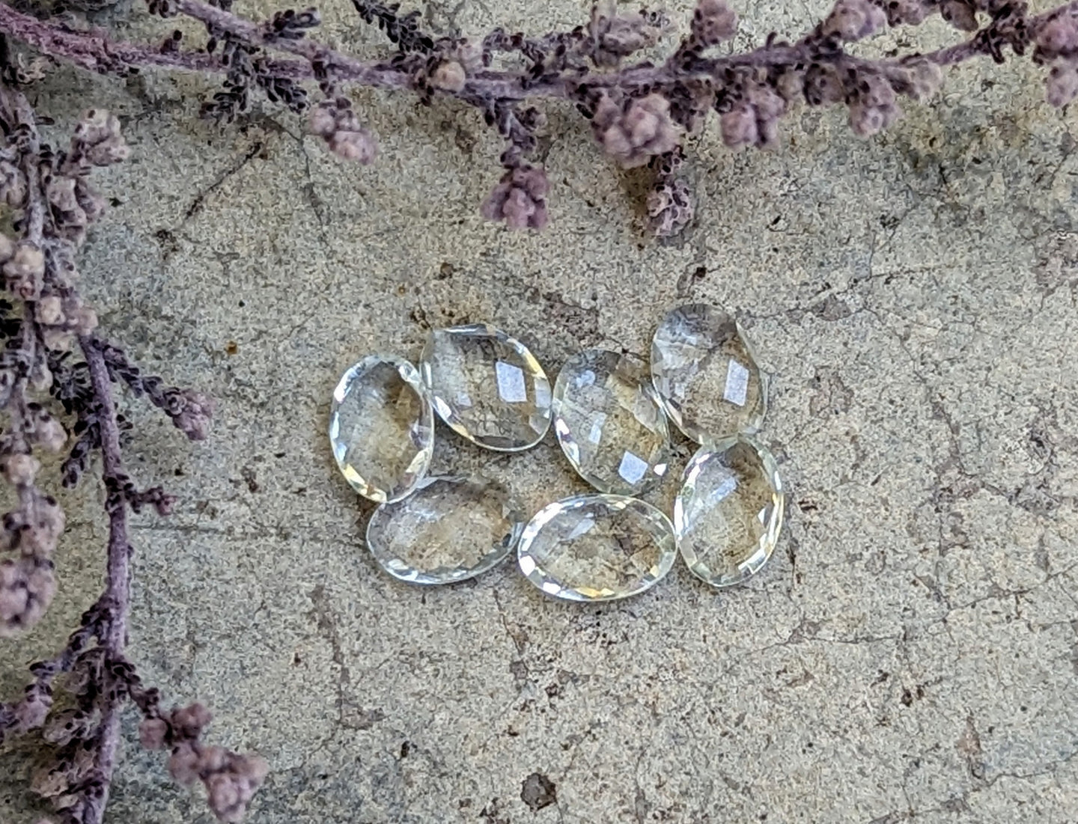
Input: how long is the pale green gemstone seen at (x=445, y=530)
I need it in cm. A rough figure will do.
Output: 1 centimetre
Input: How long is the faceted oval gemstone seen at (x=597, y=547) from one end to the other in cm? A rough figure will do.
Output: 1 centimetre
